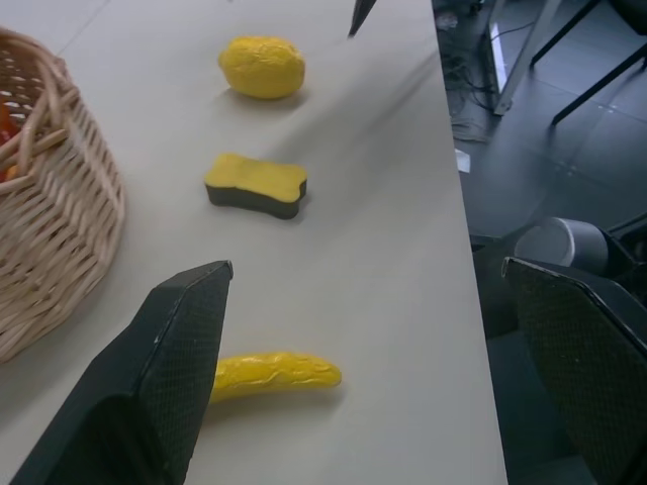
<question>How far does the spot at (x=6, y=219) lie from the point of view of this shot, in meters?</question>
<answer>0.169 meters.</answer>
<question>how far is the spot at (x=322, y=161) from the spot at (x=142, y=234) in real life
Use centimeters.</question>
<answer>14.8 centimeters.</answer>
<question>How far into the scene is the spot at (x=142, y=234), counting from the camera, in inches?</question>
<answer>10.7 inches.</answer>
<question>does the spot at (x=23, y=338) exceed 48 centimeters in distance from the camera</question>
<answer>Nope.</answer>
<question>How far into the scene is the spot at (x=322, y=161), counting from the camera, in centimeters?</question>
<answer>32.4 centimeters.</answer>
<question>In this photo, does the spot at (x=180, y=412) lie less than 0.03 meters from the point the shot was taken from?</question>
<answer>Nope.</answer>
